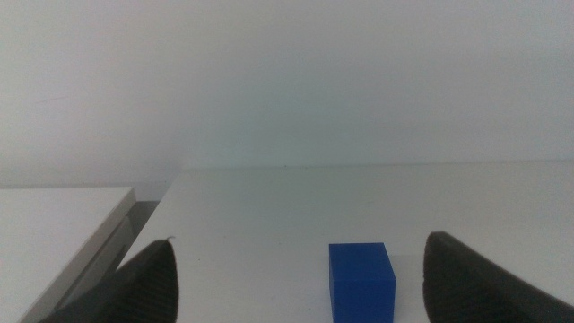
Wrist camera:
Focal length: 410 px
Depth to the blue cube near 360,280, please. 0.316 m.
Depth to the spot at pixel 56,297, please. 0.417 m.
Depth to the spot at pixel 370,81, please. 0.587 m.
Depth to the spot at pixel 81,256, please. 0.471 m.
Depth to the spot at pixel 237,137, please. 0.632 m.
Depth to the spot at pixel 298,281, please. 0.403 m.
